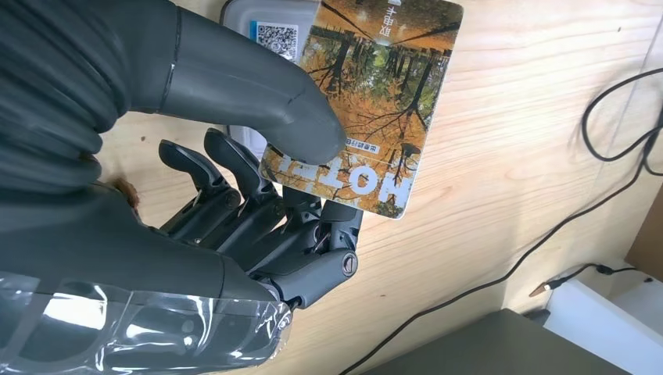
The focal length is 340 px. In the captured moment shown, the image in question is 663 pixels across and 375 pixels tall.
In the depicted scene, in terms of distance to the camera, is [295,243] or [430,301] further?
[430,301]

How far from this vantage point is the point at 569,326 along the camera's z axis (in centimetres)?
51.7

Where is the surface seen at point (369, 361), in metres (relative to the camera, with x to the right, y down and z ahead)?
(0.046, 0.201, 0.398)

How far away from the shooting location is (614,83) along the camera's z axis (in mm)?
356

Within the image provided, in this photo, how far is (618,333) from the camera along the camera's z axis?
46.1 centimetres

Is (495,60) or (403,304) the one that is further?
(403,304)

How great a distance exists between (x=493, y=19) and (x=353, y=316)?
0.300 metres

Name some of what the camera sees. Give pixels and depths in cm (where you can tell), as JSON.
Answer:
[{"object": "card reader", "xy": [274, 31]}, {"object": "grained table", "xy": [500, 156], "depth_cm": 33.5}, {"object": "room key card", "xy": [367, 101]}]

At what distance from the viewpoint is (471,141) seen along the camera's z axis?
0.309 m

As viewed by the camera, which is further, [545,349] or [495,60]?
[545,349]

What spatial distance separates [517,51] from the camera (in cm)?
28.3

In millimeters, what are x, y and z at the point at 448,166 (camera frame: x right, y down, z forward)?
(109, -24, 312)

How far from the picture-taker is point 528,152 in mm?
350

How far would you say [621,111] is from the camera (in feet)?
1.256

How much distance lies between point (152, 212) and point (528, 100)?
0.335m

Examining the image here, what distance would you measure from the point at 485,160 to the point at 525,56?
97 millimetres

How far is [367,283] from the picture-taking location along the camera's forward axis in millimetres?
338

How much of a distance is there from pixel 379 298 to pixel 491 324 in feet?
0.654
